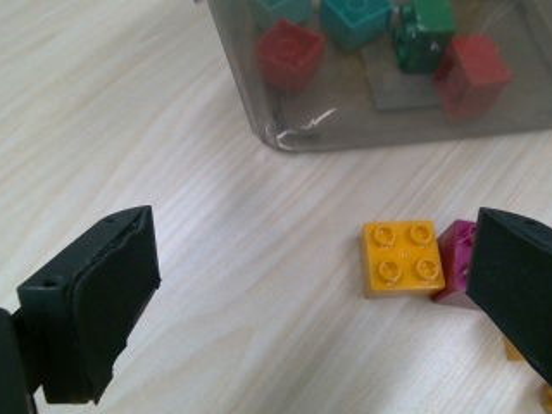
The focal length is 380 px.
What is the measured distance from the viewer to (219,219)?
0.201 meters

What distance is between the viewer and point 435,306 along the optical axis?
0.574 ft

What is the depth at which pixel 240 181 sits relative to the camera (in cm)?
20.9

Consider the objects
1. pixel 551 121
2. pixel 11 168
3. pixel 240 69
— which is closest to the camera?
pixel 240 69

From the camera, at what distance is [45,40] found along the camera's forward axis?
10.56 inches

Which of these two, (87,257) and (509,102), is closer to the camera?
(87,257)

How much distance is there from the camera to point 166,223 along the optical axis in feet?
0.662

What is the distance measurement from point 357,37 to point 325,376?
0.460ft

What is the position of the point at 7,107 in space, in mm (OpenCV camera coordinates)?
(-175, -65, 244)

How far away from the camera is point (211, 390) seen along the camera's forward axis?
0.167 meters

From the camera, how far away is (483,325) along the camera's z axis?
170mm

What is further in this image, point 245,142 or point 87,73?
point 87,73

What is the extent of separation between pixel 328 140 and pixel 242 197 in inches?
2.28

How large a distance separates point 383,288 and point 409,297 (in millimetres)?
24

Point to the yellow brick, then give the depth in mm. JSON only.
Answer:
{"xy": [402, 257], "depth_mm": 165}

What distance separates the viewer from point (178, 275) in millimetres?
190

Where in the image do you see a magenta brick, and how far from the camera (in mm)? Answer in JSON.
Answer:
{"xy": [457, 259], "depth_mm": 155}

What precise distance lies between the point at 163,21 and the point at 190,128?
0.099 m

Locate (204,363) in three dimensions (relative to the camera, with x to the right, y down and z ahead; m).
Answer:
(-0.033, 0.072, 0.172)
